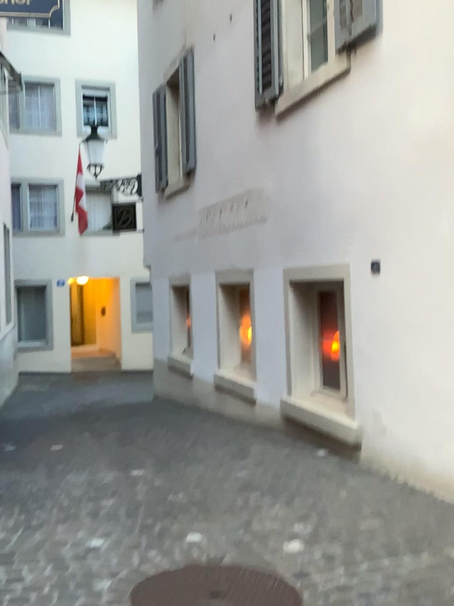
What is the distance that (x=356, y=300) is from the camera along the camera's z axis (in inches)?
195

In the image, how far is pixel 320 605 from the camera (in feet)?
9.18

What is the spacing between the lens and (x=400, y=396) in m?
4.41

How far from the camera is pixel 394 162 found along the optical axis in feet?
14.3

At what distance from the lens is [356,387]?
500 centimetres

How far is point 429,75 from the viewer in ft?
13.0

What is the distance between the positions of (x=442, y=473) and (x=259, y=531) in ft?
3.70

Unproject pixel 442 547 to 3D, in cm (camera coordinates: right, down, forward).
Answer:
(101, 115, 331)

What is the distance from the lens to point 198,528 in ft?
12.3

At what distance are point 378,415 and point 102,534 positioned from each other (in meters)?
2.04

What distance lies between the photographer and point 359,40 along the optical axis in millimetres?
4716

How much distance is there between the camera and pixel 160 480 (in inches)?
187

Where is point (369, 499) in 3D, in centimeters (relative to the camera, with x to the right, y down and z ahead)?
(83, 115, 411)

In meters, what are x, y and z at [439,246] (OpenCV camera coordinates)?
(1.22, -0.33, 3.96)
